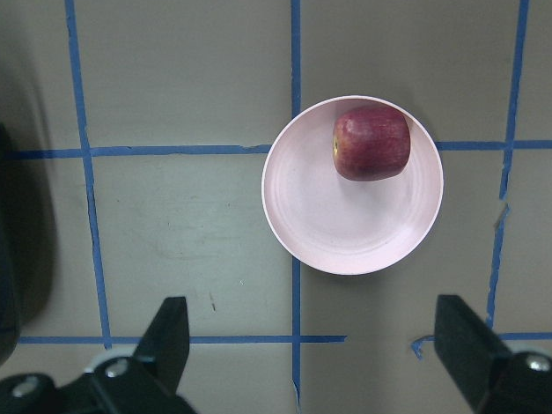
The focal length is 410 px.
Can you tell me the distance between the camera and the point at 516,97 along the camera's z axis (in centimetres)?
44.5

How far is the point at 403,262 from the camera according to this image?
489 millimetres

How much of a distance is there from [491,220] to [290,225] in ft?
0.768

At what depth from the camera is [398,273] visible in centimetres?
49.2

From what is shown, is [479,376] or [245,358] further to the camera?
[245,358]

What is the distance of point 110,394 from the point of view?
91mm

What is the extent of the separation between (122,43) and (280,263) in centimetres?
30.0

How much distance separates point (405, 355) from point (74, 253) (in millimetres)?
425

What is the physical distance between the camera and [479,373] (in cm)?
11.2

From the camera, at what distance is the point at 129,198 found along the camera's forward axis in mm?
479

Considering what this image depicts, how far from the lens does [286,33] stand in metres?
0.437

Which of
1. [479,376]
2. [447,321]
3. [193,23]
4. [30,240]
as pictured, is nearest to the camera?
[479,376]

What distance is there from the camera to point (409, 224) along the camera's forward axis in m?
0.465

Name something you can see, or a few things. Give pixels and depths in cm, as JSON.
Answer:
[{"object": "plate", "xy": [344, 218], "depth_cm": 47.1}]

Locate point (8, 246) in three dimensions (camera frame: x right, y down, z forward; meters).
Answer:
(-0.297, 0.043, 0.459)

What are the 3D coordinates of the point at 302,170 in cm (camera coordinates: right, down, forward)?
(2.9, -4.1, 45.9)

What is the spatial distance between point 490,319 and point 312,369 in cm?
22.8
